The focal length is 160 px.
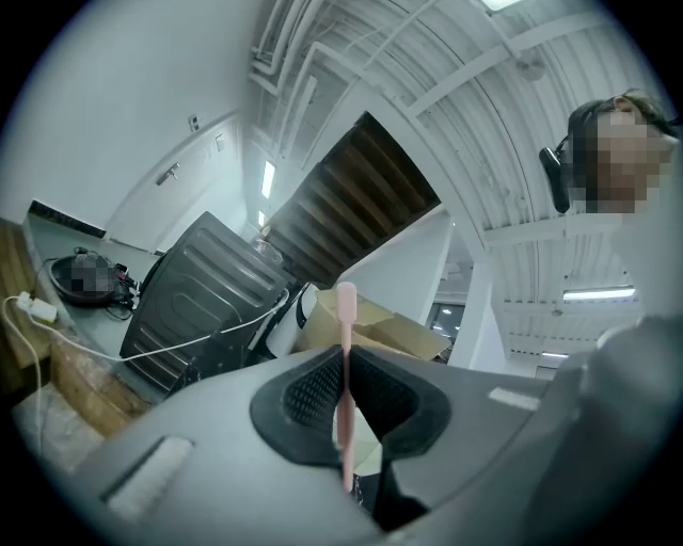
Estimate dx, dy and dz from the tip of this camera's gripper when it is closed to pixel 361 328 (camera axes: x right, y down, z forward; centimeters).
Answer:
(13.5, 38.3, 106.6)

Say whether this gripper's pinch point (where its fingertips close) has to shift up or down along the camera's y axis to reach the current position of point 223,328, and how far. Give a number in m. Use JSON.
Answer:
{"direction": "down", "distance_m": 0.183}

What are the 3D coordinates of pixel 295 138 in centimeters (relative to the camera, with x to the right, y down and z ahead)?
(-58.5, -165.8, 161.9)

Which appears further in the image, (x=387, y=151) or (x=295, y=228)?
(x=295, y=228)

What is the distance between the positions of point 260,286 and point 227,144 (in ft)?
7.891

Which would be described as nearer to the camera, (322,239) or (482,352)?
(482,352)

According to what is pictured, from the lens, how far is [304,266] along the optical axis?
245.2 cm

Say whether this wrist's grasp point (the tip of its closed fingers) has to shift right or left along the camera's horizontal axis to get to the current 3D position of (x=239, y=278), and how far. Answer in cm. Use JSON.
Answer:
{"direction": "left", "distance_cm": 43.8}

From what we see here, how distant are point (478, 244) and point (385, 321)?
1.491m

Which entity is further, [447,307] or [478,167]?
[447,307]

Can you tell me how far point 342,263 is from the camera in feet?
7.711

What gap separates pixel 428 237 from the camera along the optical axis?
5.352ft

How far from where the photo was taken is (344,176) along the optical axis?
5.408 feet

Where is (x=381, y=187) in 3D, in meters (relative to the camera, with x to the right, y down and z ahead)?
(0.428, -0.925, 1.620)

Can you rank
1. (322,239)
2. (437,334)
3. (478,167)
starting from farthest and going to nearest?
(322,239) > (478,167) > (437,334)

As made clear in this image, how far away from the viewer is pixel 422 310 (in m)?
1.180

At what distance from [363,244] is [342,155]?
1164 millimetres

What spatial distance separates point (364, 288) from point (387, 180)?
129.4 centimetres

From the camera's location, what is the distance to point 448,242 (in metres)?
1.435

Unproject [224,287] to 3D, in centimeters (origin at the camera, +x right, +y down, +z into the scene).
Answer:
(-48.3, 6.5, 57.5)

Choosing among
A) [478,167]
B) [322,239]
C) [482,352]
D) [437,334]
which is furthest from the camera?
[322,239]

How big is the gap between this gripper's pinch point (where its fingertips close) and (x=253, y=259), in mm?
668

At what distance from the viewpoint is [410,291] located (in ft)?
4.569

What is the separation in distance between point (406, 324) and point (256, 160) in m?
3.549

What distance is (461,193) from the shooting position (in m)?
1.263

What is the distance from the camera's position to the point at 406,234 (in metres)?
1.968

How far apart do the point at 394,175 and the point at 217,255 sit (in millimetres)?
1729
